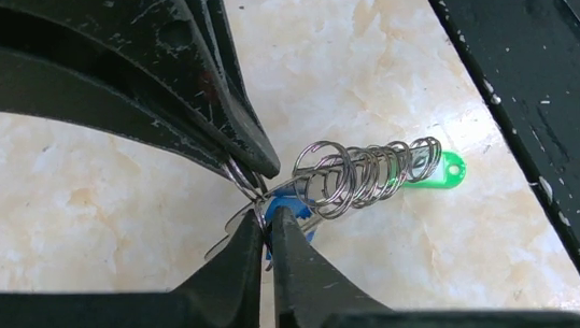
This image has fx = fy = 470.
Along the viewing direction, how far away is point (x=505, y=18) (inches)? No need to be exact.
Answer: around 11 inches
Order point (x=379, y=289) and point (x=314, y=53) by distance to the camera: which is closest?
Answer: point (x=379, y=289)
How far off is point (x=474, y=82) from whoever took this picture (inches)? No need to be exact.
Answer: around 11 inches
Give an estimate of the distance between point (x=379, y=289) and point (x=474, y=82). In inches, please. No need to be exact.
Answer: around 6 inches
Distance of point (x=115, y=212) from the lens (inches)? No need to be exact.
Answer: around 13 inches
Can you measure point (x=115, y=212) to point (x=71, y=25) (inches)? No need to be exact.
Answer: around 10 inches
